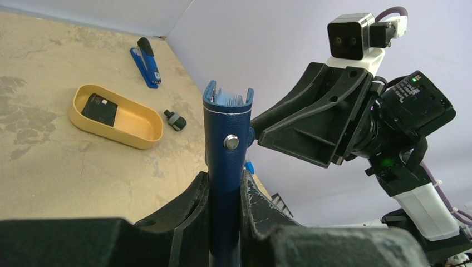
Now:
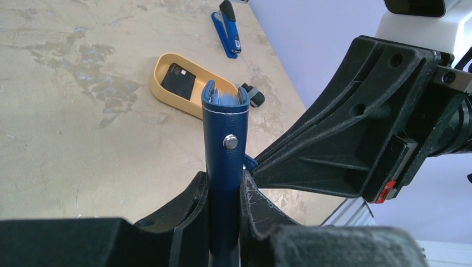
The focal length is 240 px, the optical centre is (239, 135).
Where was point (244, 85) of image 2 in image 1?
[166, 111]
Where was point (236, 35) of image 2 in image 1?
[155, 68]
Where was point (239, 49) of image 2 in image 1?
[159, 80]
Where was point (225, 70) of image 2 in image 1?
[147, 99]
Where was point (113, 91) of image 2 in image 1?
[26, 122]
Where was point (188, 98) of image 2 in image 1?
[111, 125]
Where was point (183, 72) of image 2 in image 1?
[104, 102]
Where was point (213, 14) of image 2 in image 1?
[131, 49]
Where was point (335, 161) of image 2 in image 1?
moved
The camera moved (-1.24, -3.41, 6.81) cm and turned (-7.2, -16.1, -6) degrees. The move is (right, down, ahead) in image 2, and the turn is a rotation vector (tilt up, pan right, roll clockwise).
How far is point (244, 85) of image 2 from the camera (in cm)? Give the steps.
In image 1: (166, 111)
Lens distortion: small
With the camera's turn undone = (166, 111) rotated by (7.2, 16.1, 6) degrees = (239, 78)
Parallax in y = 78 - 85 = -7 px, too small to triangulate
Depth ≈ 59.8 cm
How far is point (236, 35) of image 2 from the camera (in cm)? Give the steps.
In image 1: (155, 68)
Lens distortion: small
With the camera's turn undone = (155, 68) rotated by (7.2, 16.1, 6) degrees = (232, 34)
Parallax in x = 232 - 236 = -4 px, too small to triangulate
Depth ≈ 62.7 cm
